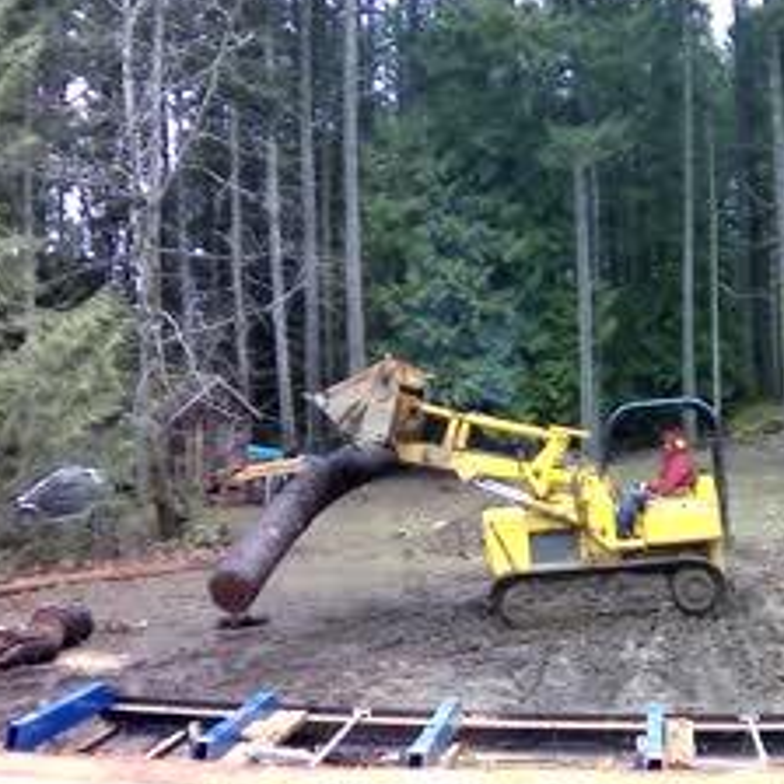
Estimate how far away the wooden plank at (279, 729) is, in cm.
450.0
